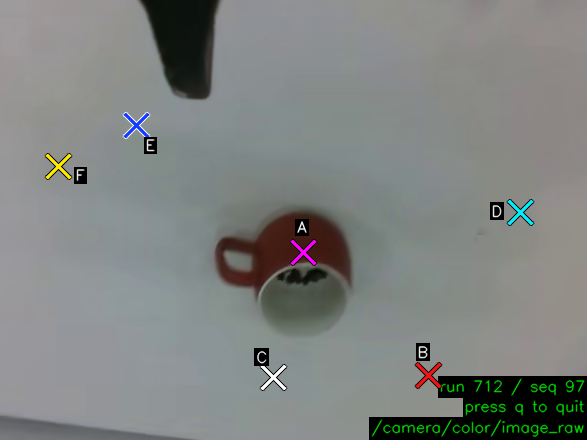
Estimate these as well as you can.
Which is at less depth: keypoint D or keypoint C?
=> keypoint D
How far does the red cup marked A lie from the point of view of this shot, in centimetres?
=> 47.7 cm
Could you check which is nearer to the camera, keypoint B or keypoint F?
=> keypoint F
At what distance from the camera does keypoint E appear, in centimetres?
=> 49.1 cm
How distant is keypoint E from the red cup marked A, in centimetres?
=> 17.8 cm
